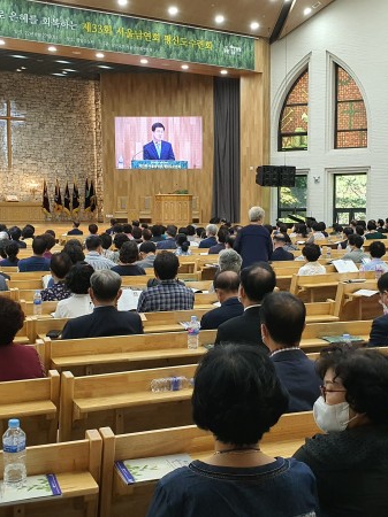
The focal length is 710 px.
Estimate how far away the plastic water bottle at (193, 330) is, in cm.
473.8
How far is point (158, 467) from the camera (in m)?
2.58
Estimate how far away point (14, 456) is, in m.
2.46
